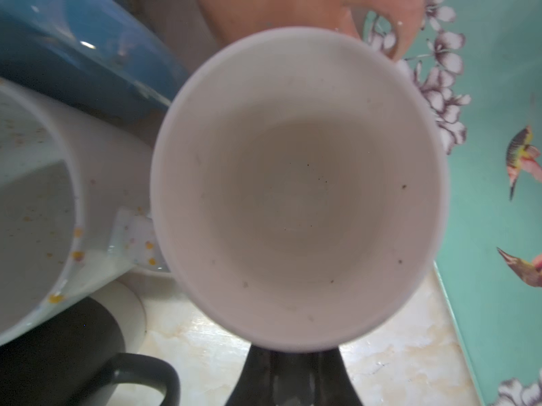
Estimate, in the real 3D scene, the distance from the black mug at (x=48, y=351) to point (x=435, y=392).
roughly 259 millimeters
What is the Euclidean distance between point (x=44, y=64) and point (x=442, y=256)?
roughly 254 millimeters
Can you tell how far the black mug at (x=48, y=351) is from the camera?
roughly 107 millimeters
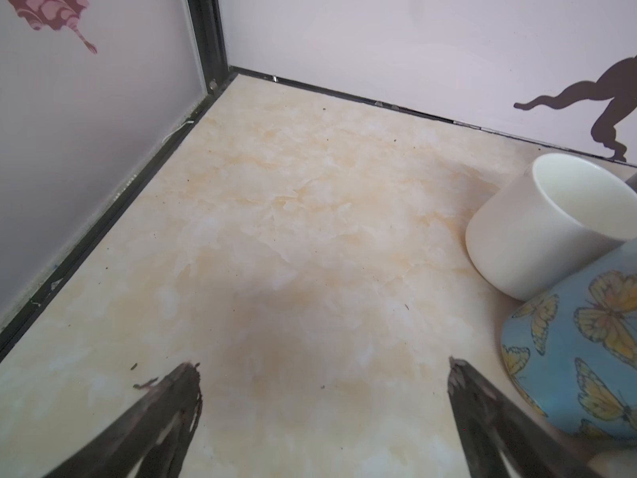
Estimate, in the real 3D scene, the distance from the white mug at (x=554, y=223) to the blue butterfly mug at (x=604, y=351).
roughly 76 millimeters
What is the Euclidean distance between point (x=485, y=351) and point (x=88, y=277)?
roughly 310 millimeters
Can you tell how far the blue butterfly mug at (x=604, y=351) is from the camera?
roughly 137 millimeters
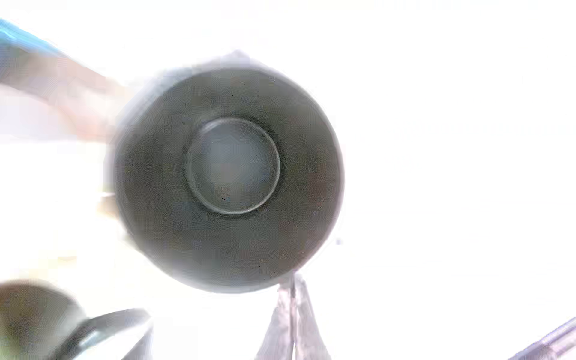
Estimate, in the real 3D scene, the distance from point (x=455, y=288) to the black mug at (x=230, y=174).
roughly 297 millimeters
What is the Euclidean distance between point (x=359, y=346) and point (x=383, y=344)?
roughly 31 millimeters
Can you tell how far point (x=519, y=83) is from the camera?
roughly 252 millimeters
